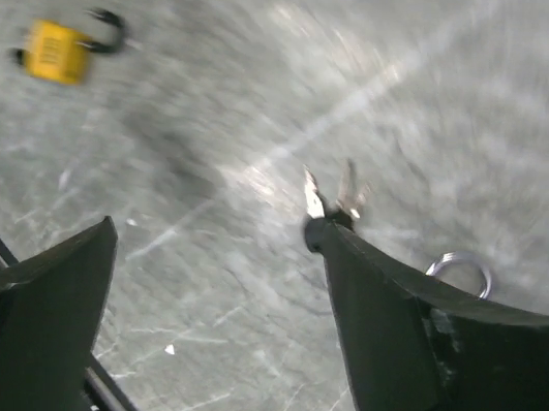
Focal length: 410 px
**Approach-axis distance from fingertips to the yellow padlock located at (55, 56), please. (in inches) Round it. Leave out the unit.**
8

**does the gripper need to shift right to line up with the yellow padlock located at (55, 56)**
no

